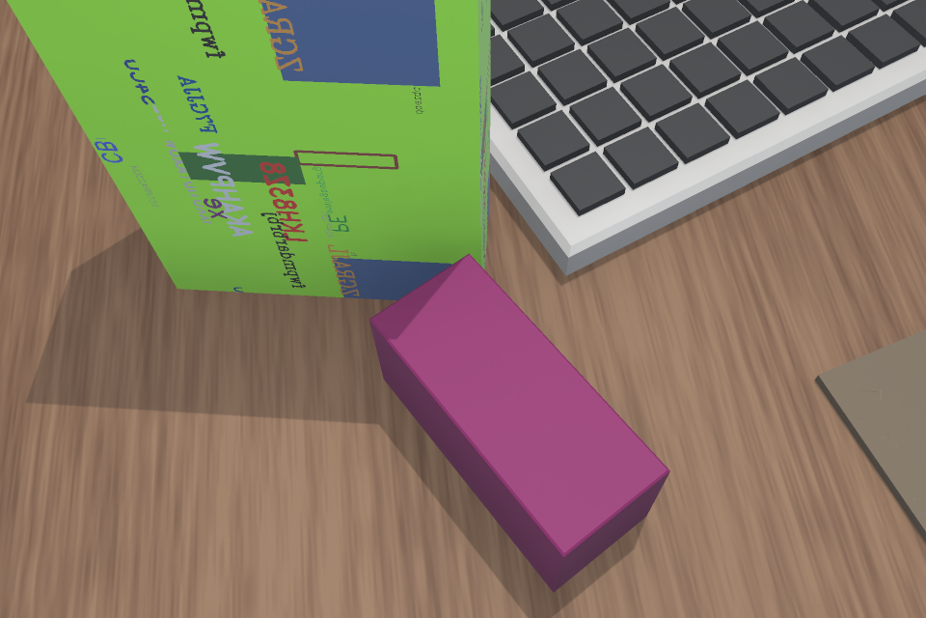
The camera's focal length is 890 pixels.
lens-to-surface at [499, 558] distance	22.5 cm.
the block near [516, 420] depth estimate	20.5 cm.
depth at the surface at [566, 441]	20.2 cm.
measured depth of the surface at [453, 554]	22.6 cm.
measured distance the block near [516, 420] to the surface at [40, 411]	13.7 cm.
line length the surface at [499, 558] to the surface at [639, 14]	18.3 cm.
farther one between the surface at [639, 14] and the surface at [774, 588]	The surface at [639, 14].
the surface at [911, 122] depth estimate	29.2 cm.
